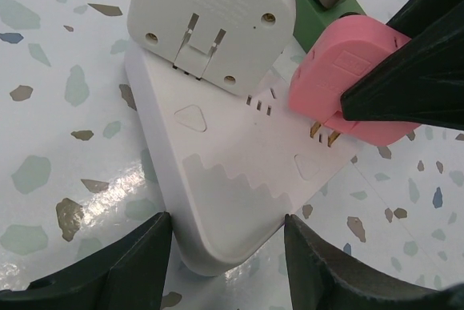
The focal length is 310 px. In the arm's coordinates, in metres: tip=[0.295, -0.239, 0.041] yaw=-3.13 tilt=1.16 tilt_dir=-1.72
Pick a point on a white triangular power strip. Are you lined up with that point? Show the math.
White triangular power strip: at (223, 166)
Spot straight below the gripper: (227, 219)
Gap right in the image ~ -0.006 m
Gap up in the image ~ 0.023 m
Image right, in the arm's axes = (cos(yaw), sin(yaw)) = (cos(-3.13), sin(-3.13)) = (-1.000, -0.012)
Image up, in the arm's axes = (-sin(yaw), cos(yaw)) = (0.012, -1.000)
Move = gap right * image right + gap up * image up = -0.006 * (-1.000, -0.012) + 0.023 * (0.012, -1.000) = (0.006, -0.023) m
New position = tip + move = (0.295, -0.239) + (0.006, -0.023) = (0.301, -0.262) m
Length of the move = sqrt(0.006**2 + (-0.023)**2) = 0.024 m
Lined up (within 0.02 m)? 0.024 >= 0.02, so no
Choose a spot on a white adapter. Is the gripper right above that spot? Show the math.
White adapter: at (211, 18)
Spot straight below the gripper: (227, 219)
Gap right in the image ~ -0.022 m
Gap up in the image ~ 0.075 m
Image right, in the arm's axes = (cos(yaw), sin(yaw)) = (cos(-3.13), sin(-3.13)) = (-1.000, -0.012)
Image up, in the arm's axes = (-sin(yaw), cos(yaw)) = (0.012, -1.000)
Move = gap right * image right + gap up * image up = -0.022 * (-1.000, -0.012) + 0.075 * (0.012, -1.000) = (0.023, -0.075) m
New position = tip + move = (0.295, -0.239) + (0.023, -0.075) = (0.318, -0.314) m
Length of the move = sqrt(0.023**2 + (-0.075)**2) = 0.078 m
Lined up (within 0.02 m)? 0.078 >= 0.02, so no
